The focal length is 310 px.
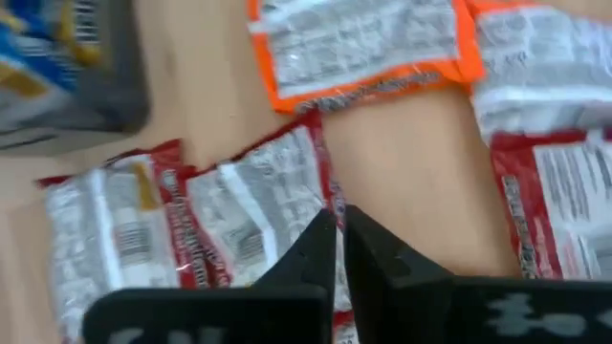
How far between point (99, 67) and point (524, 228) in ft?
0.984

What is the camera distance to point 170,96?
0.811 feet

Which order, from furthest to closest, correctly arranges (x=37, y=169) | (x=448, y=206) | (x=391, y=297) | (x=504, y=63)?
(x=37, y=169) > (x=448, y=206) > (x=504, y=63) > (x=391, y=297)

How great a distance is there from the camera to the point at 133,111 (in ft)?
0.784

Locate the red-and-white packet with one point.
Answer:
(254,215)

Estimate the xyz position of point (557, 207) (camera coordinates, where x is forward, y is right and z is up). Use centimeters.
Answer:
(17.1, 14.2, -2.0)

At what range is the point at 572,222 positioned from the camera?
168mm

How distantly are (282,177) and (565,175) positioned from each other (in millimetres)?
162

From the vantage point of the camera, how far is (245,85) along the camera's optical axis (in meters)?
0.239

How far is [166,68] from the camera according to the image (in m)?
0.248

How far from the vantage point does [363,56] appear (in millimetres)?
200

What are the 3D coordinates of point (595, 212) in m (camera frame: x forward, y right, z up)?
(0.162, 0.154, -0.021)

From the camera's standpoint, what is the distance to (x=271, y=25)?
21.8 cm

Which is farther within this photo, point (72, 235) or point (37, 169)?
point (37, 169)

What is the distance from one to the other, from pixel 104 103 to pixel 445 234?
0.258m

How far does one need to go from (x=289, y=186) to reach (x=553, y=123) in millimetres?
155

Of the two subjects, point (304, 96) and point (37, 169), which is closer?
point (304, 96)

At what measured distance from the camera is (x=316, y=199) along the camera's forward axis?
0.642 feet
